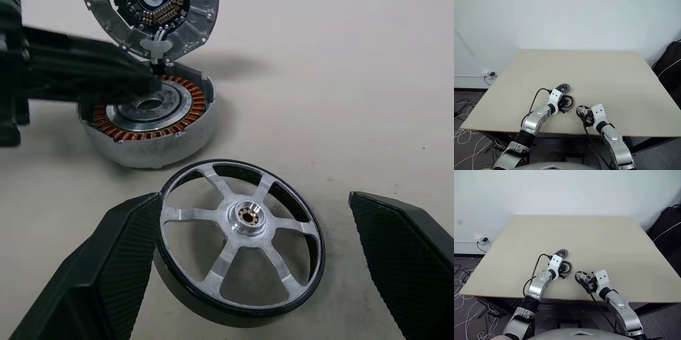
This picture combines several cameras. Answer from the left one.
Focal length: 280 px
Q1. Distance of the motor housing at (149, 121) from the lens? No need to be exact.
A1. 189 millimetres

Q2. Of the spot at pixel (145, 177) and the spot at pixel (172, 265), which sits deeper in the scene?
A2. the spot at pixel (145, 177)

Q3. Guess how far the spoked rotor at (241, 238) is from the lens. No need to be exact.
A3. 125 millimetres

